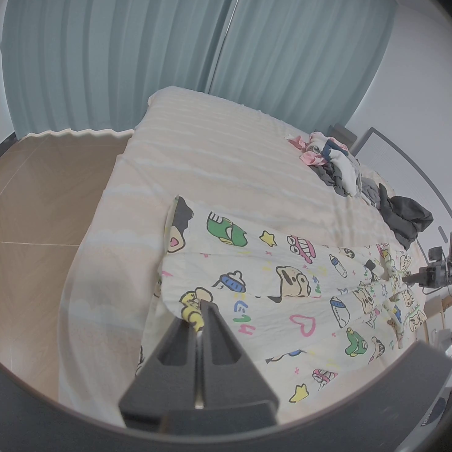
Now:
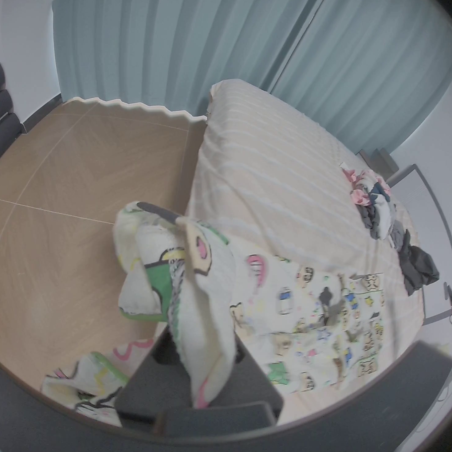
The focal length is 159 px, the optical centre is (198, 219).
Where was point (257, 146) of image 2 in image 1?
[171, 126]
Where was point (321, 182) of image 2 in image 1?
[255, 147]
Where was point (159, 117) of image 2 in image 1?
[107, 139]
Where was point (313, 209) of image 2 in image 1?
[241, 167]
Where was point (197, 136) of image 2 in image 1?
hidden
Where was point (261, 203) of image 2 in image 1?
[158, 166]
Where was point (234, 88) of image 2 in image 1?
[163, 93]
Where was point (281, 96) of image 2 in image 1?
[220, 94]
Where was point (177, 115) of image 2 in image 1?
[124, 135]
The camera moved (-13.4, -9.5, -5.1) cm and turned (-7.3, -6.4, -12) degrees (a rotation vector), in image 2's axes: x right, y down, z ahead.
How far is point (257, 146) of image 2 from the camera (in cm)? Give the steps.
Match in image 1: (171, 126)
Lens distortion: too large to triangulate
Depth ~ 39.0 cm
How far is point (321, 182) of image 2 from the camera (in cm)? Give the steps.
Match in image 1: (255, 147)
Lens distortion: too large to triangulate
Depth ~ 41.4 cm
